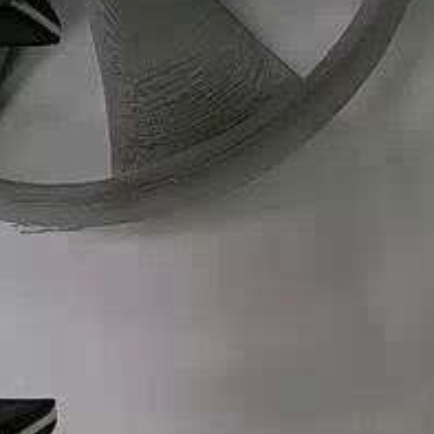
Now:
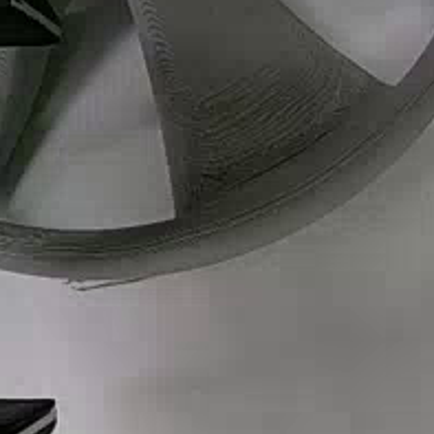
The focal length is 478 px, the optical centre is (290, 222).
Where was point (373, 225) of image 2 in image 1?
[281, 203]
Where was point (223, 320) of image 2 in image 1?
[145, 272]
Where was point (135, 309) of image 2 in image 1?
[72, 256]
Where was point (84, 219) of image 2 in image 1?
[35, 174]
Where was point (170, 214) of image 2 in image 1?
[108, 175]
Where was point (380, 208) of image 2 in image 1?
[289, 188]
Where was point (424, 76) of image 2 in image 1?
[317, 77]
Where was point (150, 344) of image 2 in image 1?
[82, 287]
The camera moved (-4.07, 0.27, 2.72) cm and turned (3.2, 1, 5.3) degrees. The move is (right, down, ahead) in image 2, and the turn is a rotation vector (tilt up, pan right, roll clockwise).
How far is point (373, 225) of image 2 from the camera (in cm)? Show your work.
In image 1: (281, 203)
Lens distortion: small
With the camera's turn undone = (281, 203) rotated by (-3.2, -1, -5.3) degrees = (272, 231)
Shift in x = 272 - 373 = -101 px
Pixels from centre = 272 - 290 = -18 px
Depth = (focal length * move right - pixels from centre * move ahead) / shift = (478 * (-4.07) - (-18) * 2.72) / (-101) = (-1945.46 - (-48.96)) / (-101) = -1896.5 / (-101) = 18.8 cm
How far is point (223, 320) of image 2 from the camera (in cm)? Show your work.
In image 1: (145, 272)
Lens distortion: small
With the camera's turn undone = (145, 272) rotated by (-3.2, -1, -5.3) degrees = (141, 313)
Shift in x = 141 - 223 = -82 px
Pixels from centre = 141 - 290 = -149 px
Depth = (focal length * move right - pixels from centre * move ahead) / shift = (478 * (-4.07) - (-149) * 2.72) / (-82) = (-1945.46 - (-405.28)) / (-82) = -1540.18 / (-82) = 18.8 cm
